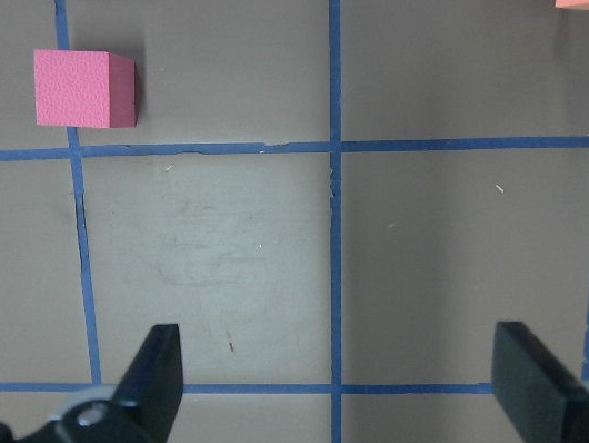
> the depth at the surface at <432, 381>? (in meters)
0.508 m
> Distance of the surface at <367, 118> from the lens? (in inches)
18.1 in
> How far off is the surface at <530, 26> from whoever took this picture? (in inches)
17.2 in
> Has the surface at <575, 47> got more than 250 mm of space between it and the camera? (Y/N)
Y
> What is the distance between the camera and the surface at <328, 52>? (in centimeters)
44.9 cm
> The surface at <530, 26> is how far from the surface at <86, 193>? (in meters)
0.423 m
